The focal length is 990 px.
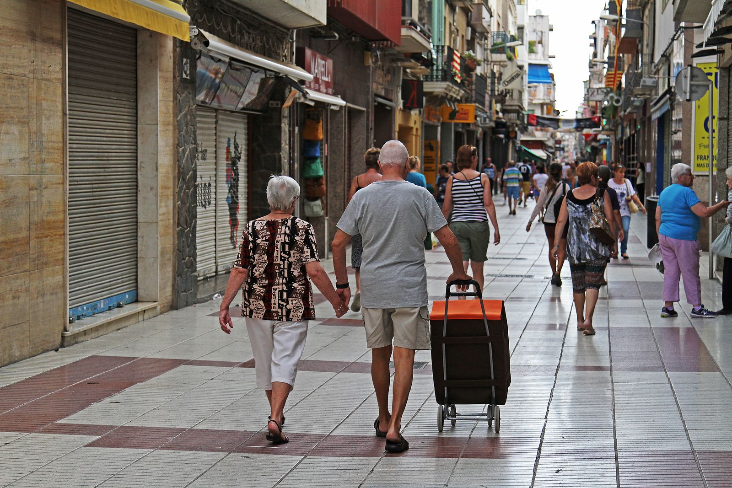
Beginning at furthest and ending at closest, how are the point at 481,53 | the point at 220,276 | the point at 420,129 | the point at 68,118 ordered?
the point at 481,53 > the point at 420,129 > the point at 220,276 > the point at 68,118

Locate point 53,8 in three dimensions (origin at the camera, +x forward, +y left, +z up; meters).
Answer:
(8.79, 2.79, 2.09)

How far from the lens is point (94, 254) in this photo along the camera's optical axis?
10250 millimetres

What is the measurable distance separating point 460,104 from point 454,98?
3.02 metres

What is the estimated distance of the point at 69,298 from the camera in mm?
9680

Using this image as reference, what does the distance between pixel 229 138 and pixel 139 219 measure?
3.73 m

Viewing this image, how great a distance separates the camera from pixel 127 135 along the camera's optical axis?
35.9 ft

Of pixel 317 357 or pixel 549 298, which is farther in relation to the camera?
pixel 549 298

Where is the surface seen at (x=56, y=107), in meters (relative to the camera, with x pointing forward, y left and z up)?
(8.87, 2.78, 1.23)

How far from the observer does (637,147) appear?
1687 inches

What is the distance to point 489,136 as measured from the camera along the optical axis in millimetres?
61250

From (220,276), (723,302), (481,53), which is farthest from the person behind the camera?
(481,53)

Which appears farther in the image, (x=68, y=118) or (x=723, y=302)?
(x=723, y=302)

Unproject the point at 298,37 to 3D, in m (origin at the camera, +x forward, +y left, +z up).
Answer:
(17.16, 1.17, 3.60)

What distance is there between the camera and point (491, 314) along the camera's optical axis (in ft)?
19.4

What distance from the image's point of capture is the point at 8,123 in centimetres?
810

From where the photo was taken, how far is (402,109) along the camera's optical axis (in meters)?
27.4

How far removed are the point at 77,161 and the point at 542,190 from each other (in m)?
8.13

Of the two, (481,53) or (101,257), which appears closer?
(101,257)

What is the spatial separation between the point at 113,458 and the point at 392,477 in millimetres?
1627

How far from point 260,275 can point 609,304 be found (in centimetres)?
723

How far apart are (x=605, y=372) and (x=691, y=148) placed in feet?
40.9

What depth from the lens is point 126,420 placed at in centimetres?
652
